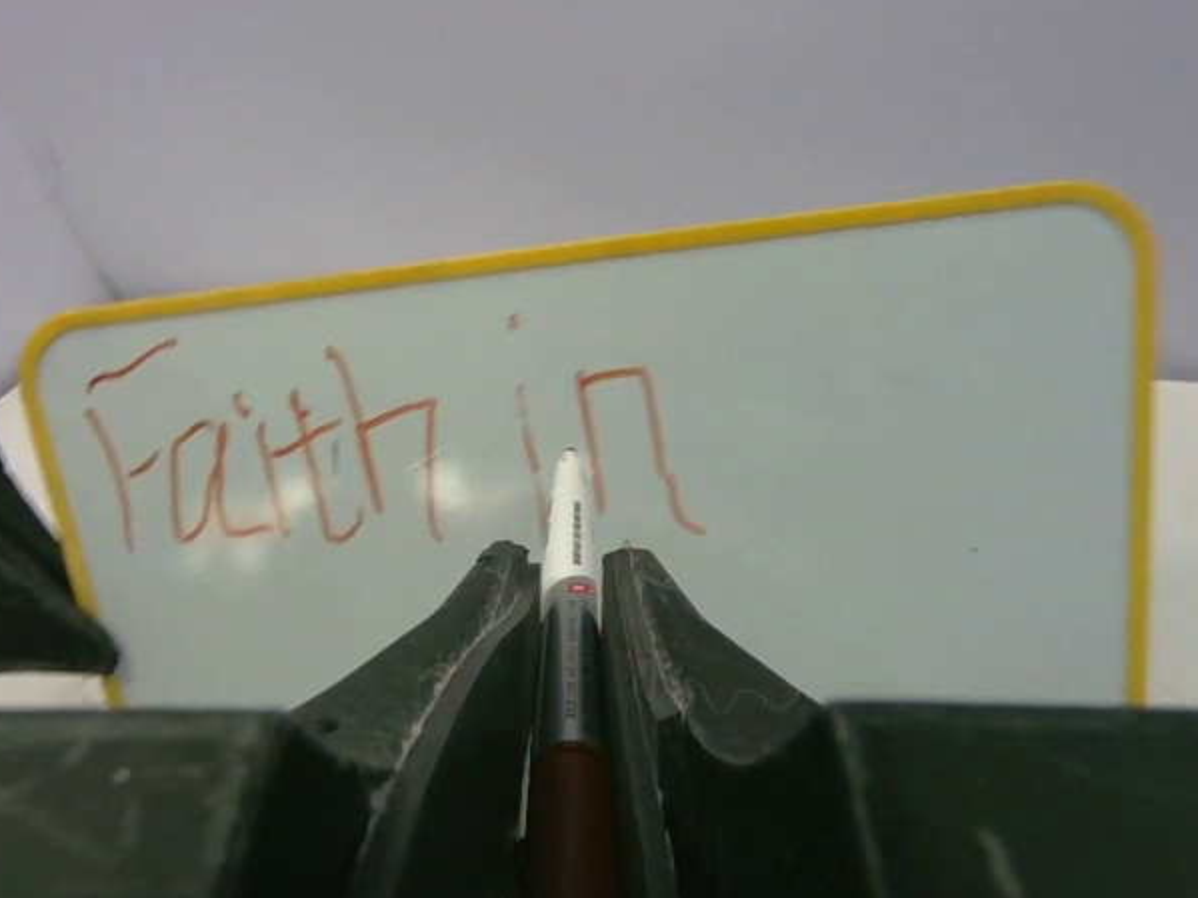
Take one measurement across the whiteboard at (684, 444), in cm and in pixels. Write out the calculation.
Real size: about 34.8 cm
Endpoints: (37, 446), (1147, 443)
Size in pixels = sqrt((1147 - 37)^2 + (446 - 443)^2) = 1110 px
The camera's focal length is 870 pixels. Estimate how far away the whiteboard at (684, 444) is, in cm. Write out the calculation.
Depth = focal length * real size / size in pixels = 870 * 34.8 / 1110 = 27.3 cm
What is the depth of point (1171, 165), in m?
0.47
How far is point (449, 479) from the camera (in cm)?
27.8
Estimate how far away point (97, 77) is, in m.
0.71
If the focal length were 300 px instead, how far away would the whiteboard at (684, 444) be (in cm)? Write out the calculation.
Depth = focal length * real size / size in pixels = 300 * 34.8 / 1110 = 9.4 cm
